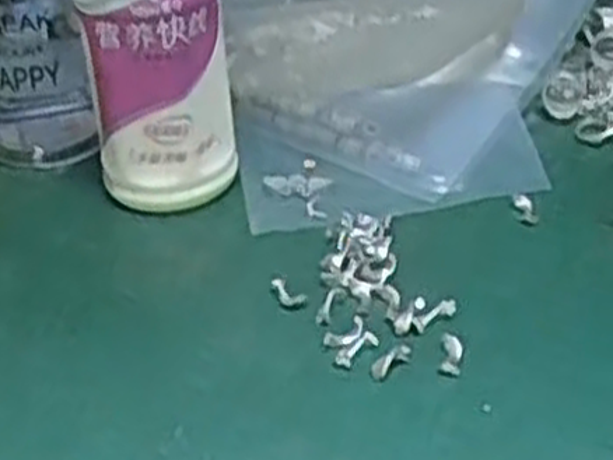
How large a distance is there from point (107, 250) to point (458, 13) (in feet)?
0.80

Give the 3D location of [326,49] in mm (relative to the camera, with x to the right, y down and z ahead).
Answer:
(11, -103, 627)

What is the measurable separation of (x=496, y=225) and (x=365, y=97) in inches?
4.03

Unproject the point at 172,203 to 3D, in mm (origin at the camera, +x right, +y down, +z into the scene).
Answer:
(-64, -13, 540)

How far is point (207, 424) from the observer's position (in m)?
0.42

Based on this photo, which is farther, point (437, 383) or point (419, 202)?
point (419, 202)

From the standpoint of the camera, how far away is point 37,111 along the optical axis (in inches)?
22.46

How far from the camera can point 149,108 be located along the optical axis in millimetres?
511

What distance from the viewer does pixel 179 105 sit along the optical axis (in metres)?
0.51

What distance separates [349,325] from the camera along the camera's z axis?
0.46 m

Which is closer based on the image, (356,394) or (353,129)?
(356,394)

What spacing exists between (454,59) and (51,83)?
214mm

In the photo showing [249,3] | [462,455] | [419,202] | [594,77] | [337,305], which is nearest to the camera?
[462,455]

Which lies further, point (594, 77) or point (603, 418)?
point (594, 77)

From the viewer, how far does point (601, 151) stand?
0.57 m

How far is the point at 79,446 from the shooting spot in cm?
41.9

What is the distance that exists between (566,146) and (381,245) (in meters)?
0.14

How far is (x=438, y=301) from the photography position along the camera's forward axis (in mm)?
466

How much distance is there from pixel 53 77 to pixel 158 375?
0.622 ft

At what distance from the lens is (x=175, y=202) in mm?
539

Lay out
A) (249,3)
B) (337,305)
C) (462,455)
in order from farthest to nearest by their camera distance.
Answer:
(249,3) → (337,305) → (462,455)

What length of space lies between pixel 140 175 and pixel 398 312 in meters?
0.15

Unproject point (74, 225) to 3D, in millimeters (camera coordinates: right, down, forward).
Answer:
(-110, -2, 535)
